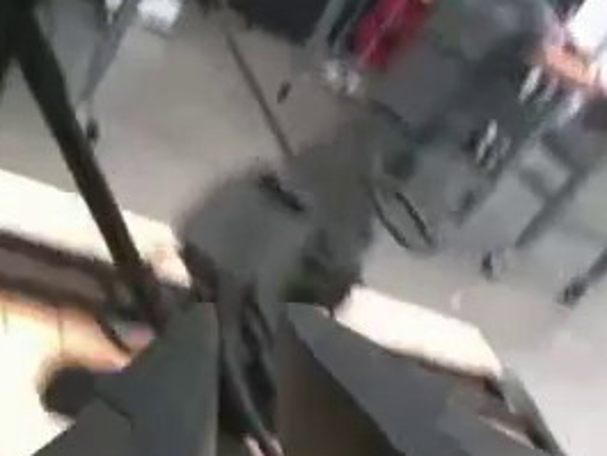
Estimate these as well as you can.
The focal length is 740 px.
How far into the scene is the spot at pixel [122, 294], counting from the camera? I'd estimate 26.5 in.
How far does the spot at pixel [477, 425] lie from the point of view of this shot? The camera is 2.9 in from the spot at pixel [477, 425].
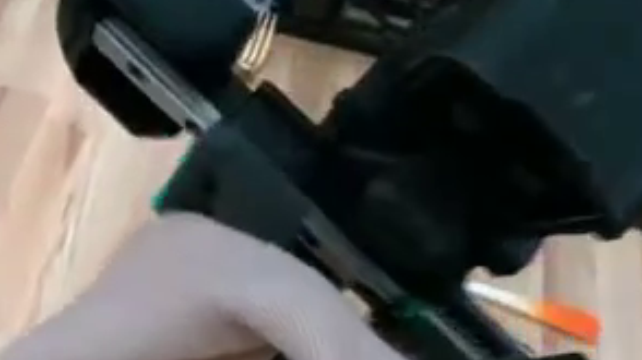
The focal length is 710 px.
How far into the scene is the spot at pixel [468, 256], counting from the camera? I'd estimate 6.8 in.
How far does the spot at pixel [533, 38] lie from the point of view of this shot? The camera is 5.4 in from the spot at pixel [533, 38].
